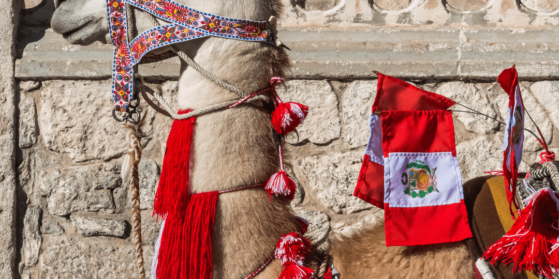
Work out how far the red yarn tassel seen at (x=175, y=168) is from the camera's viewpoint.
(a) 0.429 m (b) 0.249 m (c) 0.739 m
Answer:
(c) 0.739 m
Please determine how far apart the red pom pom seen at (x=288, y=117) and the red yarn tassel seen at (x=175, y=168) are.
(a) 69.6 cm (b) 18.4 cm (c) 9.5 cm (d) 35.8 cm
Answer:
(b) 18.4 cm
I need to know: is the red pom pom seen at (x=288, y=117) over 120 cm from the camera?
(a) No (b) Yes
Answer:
(a) No
